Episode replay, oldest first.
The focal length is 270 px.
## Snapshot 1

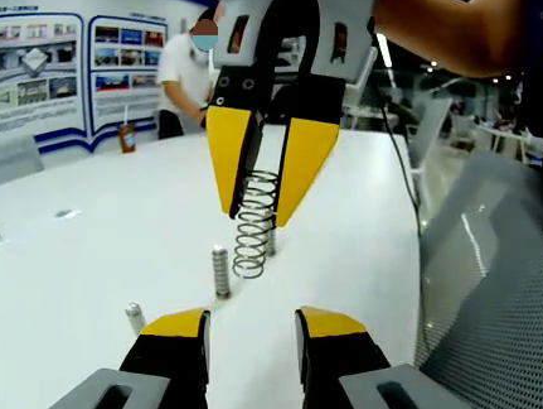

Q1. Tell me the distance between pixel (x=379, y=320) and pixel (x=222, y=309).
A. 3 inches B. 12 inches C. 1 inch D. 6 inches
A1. D. 6 inches

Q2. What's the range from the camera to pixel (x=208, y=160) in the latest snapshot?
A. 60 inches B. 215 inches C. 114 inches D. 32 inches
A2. D. 32 inches

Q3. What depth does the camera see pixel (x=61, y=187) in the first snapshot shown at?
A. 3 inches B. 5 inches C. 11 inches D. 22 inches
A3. D. 22 inches

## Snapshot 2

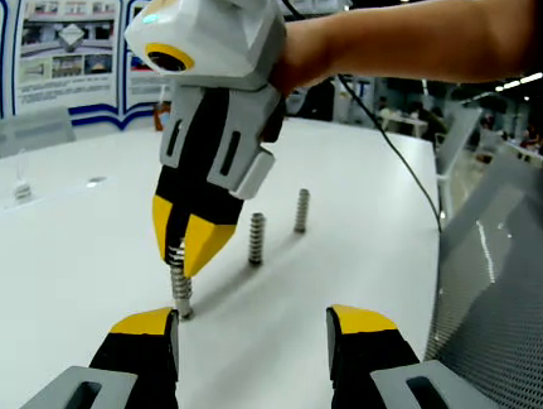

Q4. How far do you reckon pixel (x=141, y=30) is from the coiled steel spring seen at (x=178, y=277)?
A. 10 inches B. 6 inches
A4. B. 6 inches

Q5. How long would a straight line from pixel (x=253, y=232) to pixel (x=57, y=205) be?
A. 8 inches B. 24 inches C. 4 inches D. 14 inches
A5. D. 14 inches

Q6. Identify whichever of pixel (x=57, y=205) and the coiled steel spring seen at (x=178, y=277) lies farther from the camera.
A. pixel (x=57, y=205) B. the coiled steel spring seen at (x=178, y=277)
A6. A. pixel (x=57, y=205)

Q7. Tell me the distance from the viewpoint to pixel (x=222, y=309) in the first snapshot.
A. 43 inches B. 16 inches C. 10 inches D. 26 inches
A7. C. 10 inches

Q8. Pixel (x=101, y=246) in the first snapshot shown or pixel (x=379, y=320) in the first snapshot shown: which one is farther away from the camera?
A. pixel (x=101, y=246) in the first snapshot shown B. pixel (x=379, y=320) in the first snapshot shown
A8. A. pixel (x=101, y=246) in the first snapshot shown

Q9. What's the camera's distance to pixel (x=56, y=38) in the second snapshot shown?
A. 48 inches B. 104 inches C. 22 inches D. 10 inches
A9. A. 48 inches

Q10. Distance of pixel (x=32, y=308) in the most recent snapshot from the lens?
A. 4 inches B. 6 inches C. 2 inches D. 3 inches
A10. B. 6 inches

